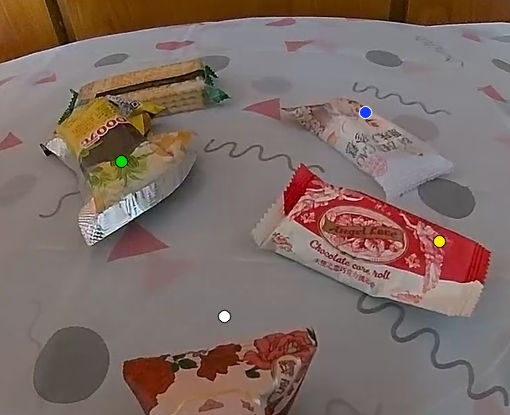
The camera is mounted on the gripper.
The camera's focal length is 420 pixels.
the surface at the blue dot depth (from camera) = 241 mm.
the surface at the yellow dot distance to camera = 156 mm.
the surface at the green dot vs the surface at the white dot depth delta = 34 mm.
